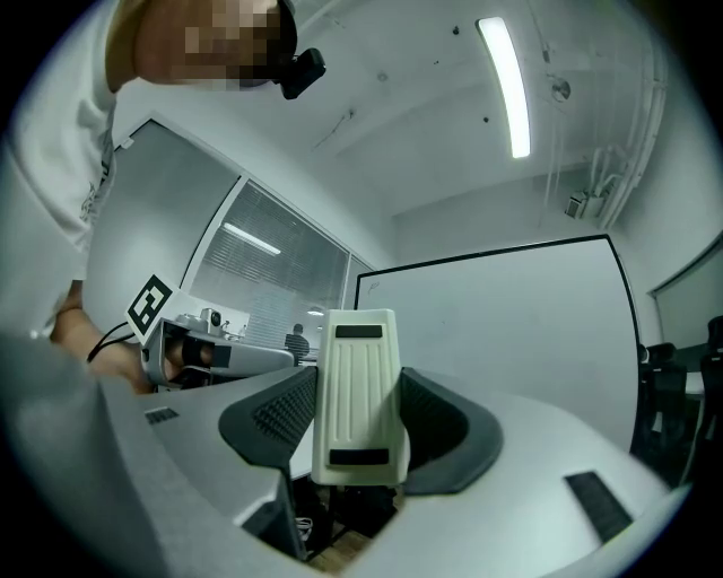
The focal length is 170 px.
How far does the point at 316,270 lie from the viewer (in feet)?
5.094

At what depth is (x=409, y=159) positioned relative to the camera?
198.6cm

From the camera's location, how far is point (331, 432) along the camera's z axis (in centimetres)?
8.0

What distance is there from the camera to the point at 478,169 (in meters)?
1.920

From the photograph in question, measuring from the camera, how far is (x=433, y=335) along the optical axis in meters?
0.613

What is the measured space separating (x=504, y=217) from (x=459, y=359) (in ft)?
8.611

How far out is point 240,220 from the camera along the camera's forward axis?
1.006 metres

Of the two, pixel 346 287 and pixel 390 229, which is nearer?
pixel 346 287

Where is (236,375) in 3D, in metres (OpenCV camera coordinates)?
(-0.106, 0.075, 0.116)

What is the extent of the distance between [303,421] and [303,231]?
5.166ft

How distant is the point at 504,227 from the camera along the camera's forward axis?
6.500 ft

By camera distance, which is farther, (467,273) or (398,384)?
(467,273)

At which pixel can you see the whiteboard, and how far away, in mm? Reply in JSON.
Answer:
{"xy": [510, 329], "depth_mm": 468}

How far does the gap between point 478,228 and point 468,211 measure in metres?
0.342

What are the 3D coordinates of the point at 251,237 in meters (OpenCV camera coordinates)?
(-0.792, -0.355, 1.077)

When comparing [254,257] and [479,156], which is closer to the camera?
[254,257]

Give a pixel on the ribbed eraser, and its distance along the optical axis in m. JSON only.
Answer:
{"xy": [359, 395], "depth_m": 0.090}

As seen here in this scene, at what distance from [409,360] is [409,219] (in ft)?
9.266

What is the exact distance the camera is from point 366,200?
2402 mm
